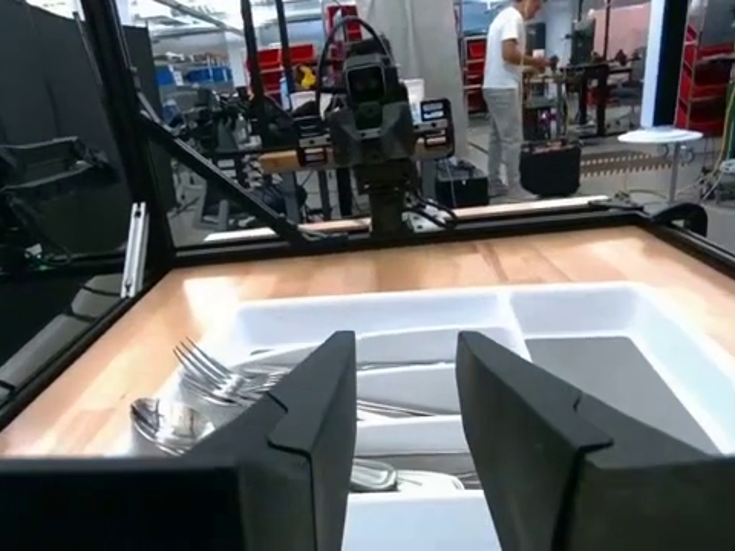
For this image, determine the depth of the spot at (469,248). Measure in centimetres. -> About 76.9 cm from the camera.
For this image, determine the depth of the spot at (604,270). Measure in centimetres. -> About 62.6 cm from the camera.
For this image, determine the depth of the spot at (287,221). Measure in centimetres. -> About 81.4 cm from the camera.
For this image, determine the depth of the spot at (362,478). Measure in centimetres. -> About 28.3 cm from the camera.
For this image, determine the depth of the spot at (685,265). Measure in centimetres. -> About 60.7 cm from the camera.
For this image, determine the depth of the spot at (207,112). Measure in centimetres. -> About 305.1 cm from the camera.
